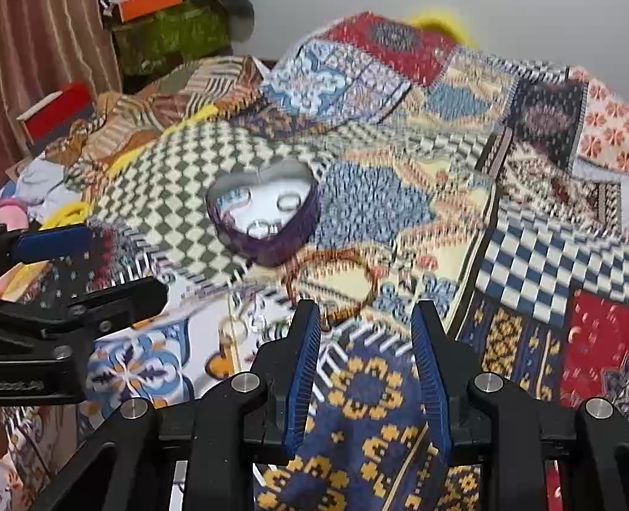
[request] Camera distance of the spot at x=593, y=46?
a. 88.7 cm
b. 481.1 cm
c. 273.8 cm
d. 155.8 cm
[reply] a
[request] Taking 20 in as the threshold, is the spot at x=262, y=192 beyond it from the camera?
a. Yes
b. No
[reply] b
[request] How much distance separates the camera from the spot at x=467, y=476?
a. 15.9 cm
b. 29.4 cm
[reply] a
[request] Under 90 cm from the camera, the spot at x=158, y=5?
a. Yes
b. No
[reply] b
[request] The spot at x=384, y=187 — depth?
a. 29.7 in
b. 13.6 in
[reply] b
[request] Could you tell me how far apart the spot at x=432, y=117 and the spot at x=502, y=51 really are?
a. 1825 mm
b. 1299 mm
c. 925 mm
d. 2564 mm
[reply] c
